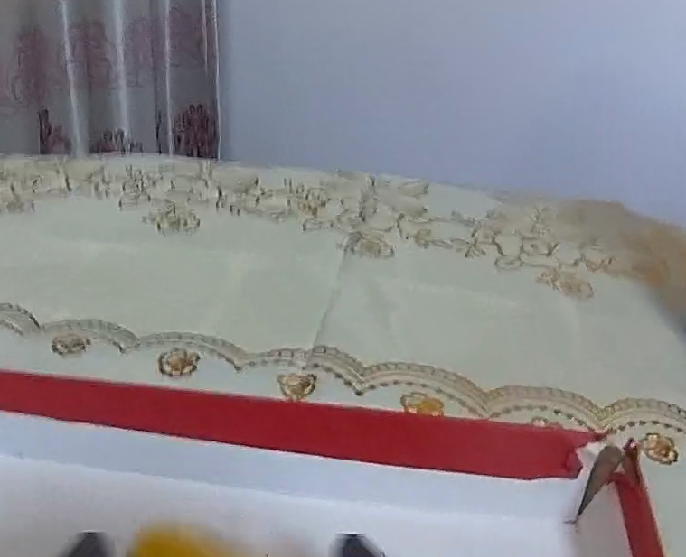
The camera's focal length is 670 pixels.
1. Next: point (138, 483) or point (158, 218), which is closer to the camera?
point (138, 483)
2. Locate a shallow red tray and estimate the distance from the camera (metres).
(188, 403), 0.21m
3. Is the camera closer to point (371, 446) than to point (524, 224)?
Yes.
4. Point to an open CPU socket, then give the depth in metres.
No open CPU socket visible.
